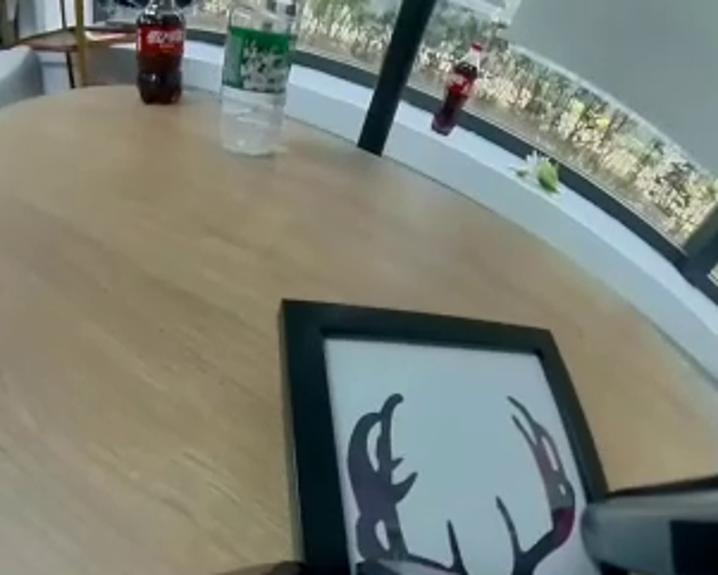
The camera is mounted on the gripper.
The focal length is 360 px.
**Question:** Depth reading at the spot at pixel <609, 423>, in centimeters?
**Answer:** 22.8 centimetres

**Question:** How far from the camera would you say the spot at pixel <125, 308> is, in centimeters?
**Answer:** 17.4 centimetres

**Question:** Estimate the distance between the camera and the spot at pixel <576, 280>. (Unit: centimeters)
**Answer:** 38.3 centimetres

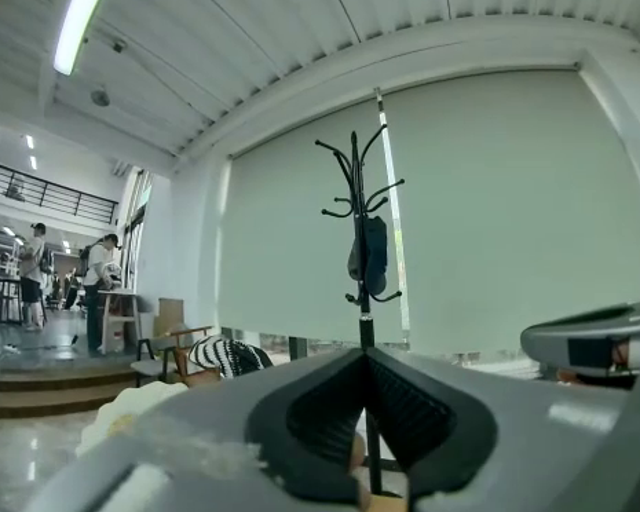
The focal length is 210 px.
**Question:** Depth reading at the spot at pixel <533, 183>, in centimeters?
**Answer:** 72.5 centimetres

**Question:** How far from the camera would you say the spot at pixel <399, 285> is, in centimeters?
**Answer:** 109.8 centimetres

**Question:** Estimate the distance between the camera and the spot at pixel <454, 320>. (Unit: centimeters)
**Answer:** 92.0 centimetres

